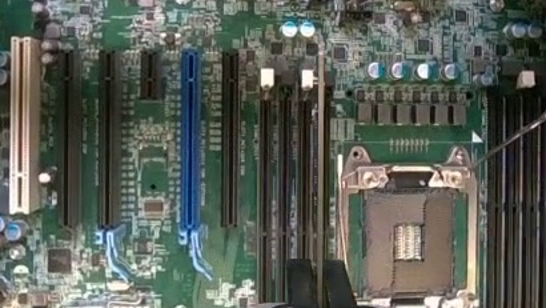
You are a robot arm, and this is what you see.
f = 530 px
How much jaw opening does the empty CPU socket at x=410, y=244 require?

4.7 centimeters

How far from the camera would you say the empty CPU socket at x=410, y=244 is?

28.1 centimeters

